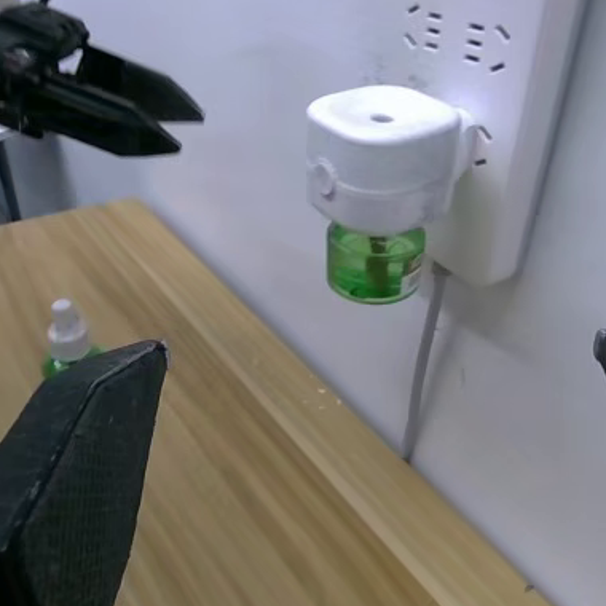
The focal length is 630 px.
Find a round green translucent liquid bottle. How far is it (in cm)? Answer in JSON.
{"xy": [372, 268], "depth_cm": 26.0}
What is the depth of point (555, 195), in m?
0.273
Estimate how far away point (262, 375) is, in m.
0.514
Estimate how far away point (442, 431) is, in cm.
42.2
